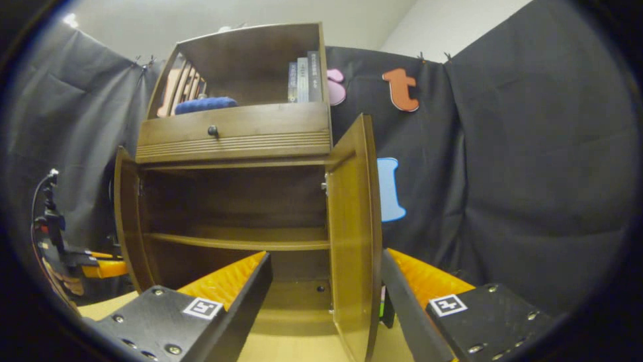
<question>For my depth test, please say which of the blue cloth at x=205, y=104 and the spot at pixel x=499, y=233 is the farther object. Tell me briefly.</question>
<answer>The farther one is the spot at pixel x=499, y=233.</answer>
<question>Estimate how far from the lens the inner shelf at x=231, y=243 is. In mm, please. Tell me briefly.</question>
<answer>Depth: 484 millimetres.</answer>
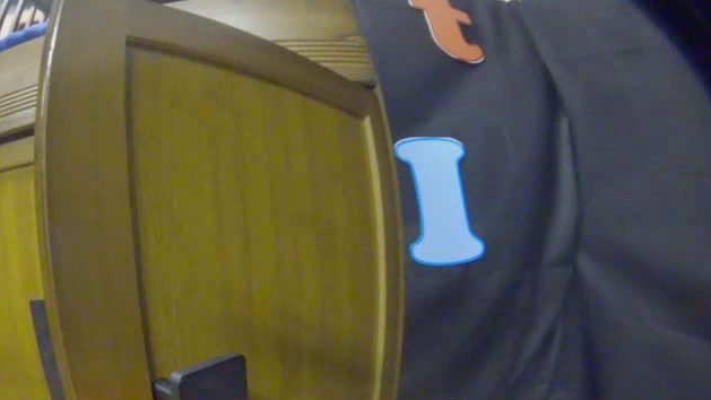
<question>For my depth test, please say which of the spot at pixel x=511, y=298 and the spot at pixel x=349, y=333 is the farther object. Tell me briefly.</question>
<answer>The farther one is the spot at pixel x=511, y=298.</answer>
<question>Estimate how far from the lens the spot at pixel x=7, y=193 is. In mm, please. Tell me briefly.</question>
<answer>Depth: 237 millimetres.</answer>
